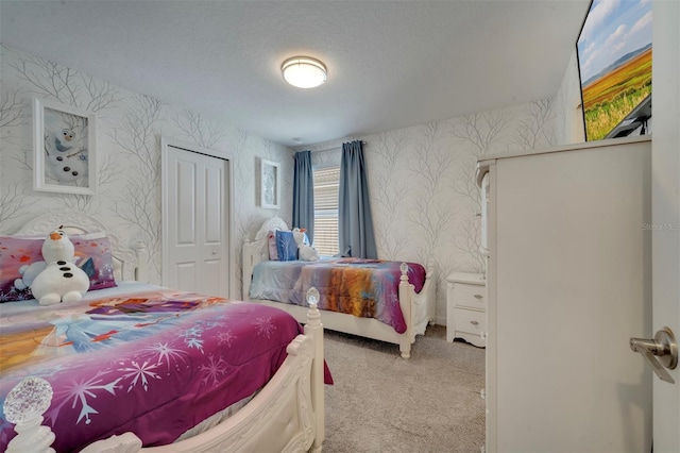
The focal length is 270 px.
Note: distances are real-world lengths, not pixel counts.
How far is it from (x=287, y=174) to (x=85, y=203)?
249 centimetres

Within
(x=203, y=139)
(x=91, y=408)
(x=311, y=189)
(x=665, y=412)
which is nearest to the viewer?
(x=665, y=412)

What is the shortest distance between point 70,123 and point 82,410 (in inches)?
97.5

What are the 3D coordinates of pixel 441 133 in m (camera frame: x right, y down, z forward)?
(1.23, -1.13, 3.27)

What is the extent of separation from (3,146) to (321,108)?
97.8 inches

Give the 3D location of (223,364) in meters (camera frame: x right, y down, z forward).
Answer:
(-0.44, 0.52, 1.01)

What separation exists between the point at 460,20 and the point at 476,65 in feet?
1.90

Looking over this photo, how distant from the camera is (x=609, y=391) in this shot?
0.83 m

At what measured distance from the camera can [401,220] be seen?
354cm

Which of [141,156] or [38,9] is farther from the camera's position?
[141,156]

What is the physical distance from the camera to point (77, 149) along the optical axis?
2.19m

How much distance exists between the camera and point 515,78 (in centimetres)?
235

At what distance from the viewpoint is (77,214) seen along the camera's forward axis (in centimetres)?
216

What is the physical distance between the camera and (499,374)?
995 millimetres

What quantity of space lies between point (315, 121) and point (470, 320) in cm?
279

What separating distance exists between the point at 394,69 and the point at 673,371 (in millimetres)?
2310

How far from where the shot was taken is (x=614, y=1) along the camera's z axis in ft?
3.85

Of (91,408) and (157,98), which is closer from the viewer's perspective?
(91,408)

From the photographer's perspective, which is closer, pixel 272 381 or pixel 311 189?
pixel 272 381

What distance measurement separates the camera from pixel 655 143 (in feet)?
2.05

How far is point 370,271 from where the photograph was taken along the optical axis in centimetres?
261

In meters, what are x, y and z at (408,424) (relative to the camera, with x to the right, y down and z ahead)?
(0.41, 1.17, 1.59)

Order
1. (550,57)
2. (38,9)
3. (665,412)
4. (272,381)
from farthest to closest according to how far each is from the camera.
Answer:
(550,57)
(38,9)
(272,381)
(665,412)
